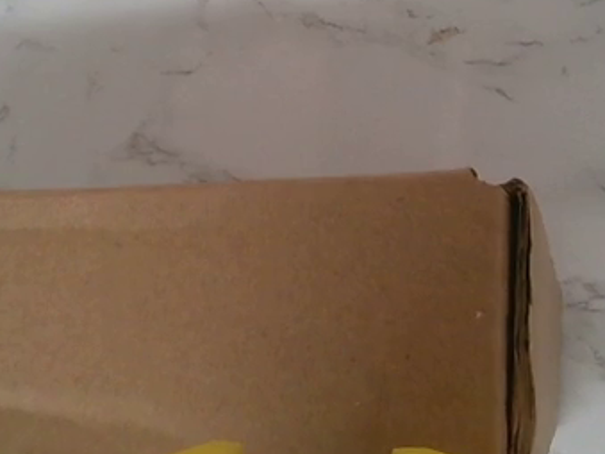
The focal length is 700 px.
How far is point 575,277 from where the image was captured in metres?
0.249

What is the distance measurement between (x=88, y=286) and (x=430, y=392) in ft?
0.228

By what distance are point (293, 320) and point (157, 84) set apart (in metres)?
0.228

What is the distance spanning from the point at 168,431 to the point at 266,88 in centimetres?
20.1

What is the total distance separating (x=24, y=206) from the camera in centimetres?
15.0

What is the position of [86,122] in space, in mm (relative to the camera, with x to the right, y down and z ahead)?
(-103, -50, 335)

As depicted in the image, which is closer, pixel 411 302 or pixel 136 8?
pixel 411 302

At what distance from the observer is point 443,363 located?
0.358ft

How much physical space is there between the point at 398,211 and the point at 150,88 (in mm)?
233

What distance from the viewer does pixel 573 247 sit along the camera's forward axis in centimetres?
25.0

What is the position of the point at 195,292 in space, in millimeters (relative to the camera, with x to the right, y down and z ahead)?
(-19, 12, 128)

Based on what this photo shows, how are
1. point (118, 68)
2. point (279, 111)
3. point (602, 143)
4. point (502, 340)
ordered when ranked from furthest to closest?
point (118, 68)
point (279, 111)
point (602, 143)
point (502, 340)

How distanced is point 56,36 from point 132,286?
0.256 m

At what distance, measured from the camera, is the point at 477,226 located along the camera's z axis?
0.364ft

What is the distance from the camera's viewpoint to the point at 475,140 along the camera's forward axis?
0.875ft

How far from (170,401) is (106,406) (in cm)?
1.4

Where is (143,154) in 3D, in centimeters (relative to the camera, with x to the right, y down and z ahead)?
(-7.2, -3.3, 32.1)

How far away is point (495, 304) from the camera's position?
0.108 meters

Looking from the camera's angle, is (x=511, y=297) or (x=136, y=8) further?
(x=136, y=8)

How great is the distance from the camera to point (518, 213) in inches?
4.37

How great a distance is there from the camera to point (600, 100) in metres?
0.252

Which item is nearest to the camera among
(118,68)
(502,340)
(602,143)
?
(502,340)

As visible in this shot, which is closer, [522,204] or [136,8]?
[522,204]
